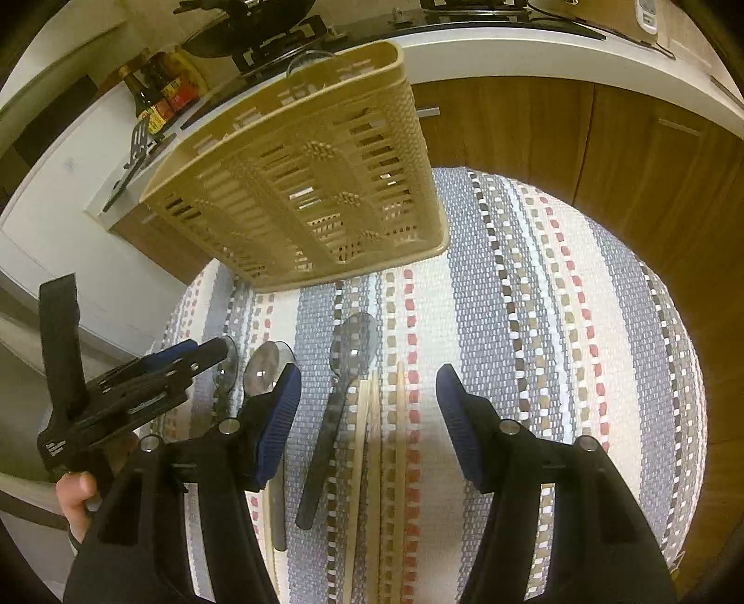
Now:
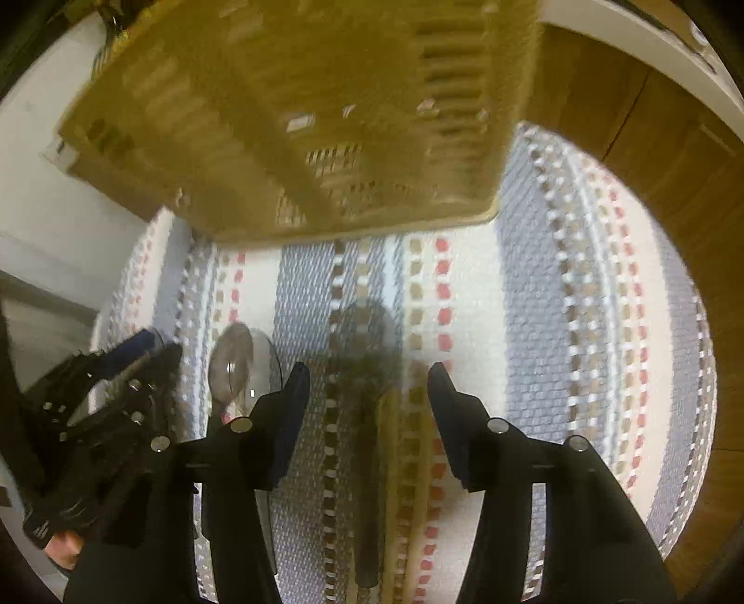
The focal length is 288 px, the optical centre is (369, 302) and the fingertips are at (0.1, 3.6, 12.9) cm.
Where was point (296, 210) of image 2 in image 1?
[306, 260]
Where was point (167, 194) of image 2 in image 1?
[220, 249]
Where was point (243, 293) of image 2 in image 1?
[273, 321]
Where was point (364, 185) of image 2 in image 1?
[348, 239]
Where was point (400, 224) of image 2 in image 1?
[378, 263]
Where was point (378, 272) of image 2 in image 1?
[365, 297]
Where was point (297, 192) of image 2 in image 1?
[306, 247]
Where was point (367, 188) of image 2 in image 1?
[350, 241]
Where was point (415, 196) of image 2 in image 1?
[383, 242]
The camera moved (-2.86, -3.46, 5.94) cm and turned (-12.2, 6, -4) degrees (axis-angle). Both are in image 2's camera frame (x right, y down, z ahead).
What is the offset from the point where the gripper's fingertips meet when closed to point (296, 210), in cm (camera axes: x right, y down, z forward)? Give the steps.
Match in image 1: (306, 260)
Lens distortion: too large to triangulate
Estimated depth: about 13.3 cm
Right of the camera: about -3.6 cm
Down from the camera: about -4.5 cm
From the fingertips = (right, down, depth) - fingertips = (-3.6, -4.5, 13.3) - (0.1, 3.6, 12.9) = (-3.7, -8.1, 0.4) cm
Between the fingers? no
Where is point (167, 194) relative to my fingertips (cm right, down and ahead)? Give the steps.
Match in image 1: (220, 249)
Lens distortion: too large to triangulate
Estimated depth: about 11.1 cm
Right of the camera: about -10.3 cm
Down from the camera: about -5.5 cm
From the fingertips = (right, down, depth) - fingertips = (-10.3, -5.5, 11.1) - (0.1, 3.6, 12.9) = (-10.4, -9.1, -1.8) cm
Between the fingers? no
